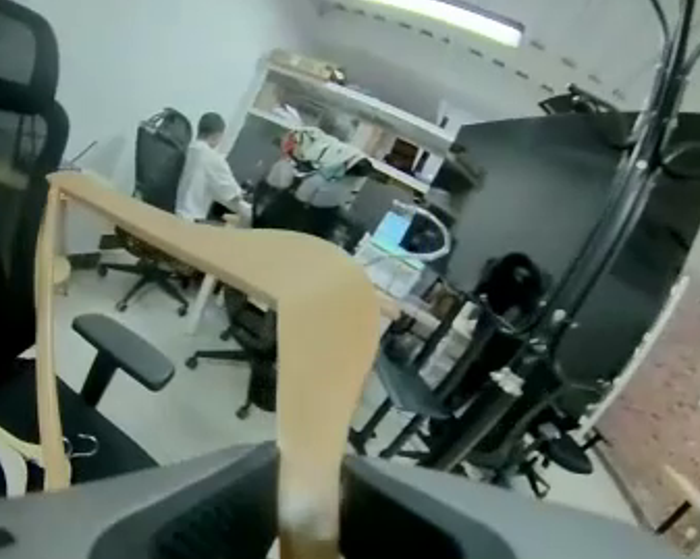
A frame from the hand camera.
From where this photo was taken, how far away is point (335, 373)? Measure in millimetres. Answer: 116mm or so.
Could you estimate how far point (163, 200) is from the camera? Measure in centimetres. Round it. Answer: Approximately 140cm.
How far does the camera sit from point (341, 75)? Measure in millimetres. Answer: About 2385mm.
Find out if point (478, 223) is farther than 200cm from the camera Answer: no
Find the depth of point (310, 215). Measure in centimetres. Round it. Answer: Its depth is about 119cm.
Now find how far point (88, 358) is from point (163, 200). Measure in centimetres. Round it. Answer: They're about 86cm apart.
